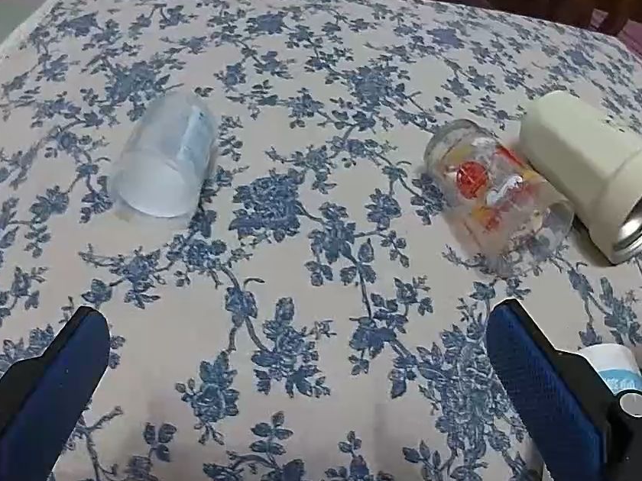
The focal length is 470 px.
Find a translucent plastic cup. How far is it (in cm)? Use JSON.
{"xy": [162, 168], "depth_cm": 27.6}
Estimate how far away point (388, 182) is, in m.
0.348
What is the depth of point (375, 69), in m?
0.486
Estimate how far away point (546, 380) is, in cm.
8.0
